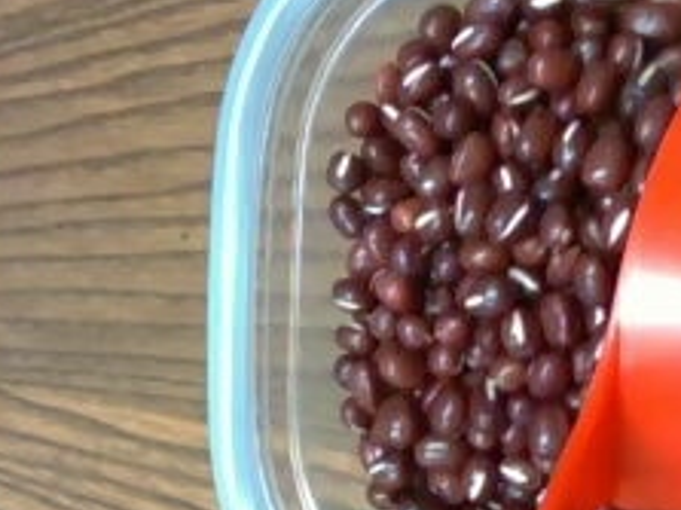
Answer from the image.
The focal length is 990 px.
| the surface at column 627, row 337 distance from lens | 4.5 in |
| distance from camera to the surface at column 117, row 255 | 10.7 in |
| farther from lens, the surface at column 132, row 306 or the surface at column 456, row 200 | the surface at column 132, row 306 |
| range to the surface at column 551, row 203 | 5.8 in |
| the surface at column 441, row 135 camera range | 6.2 in |
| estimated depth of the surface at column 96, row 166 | 11.0 in |
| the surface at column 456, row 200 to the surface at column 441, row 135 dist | 0.4 in |
